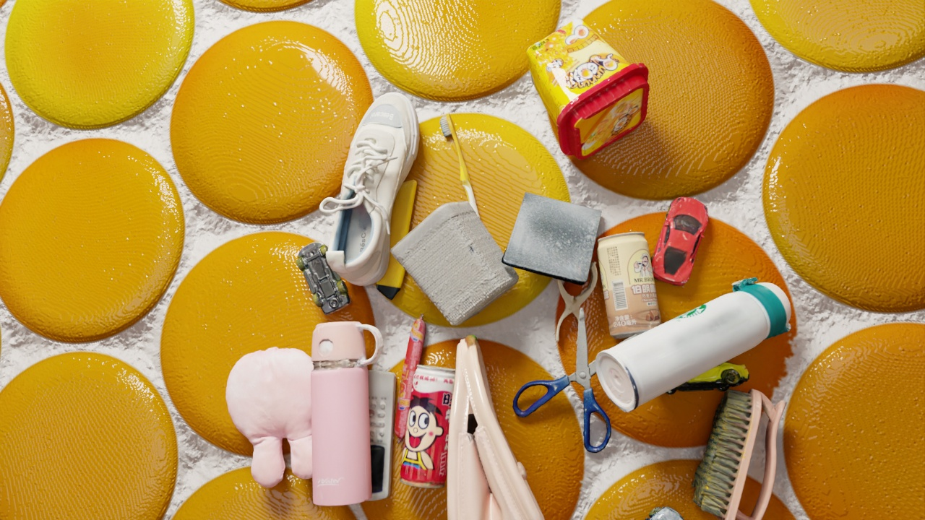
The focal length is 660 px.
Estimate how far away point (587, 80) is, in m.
0.72
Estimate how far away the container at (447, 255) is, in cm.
76.2
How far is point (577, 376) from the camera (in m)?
0.74
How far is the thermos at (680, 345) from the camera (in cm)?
71.3
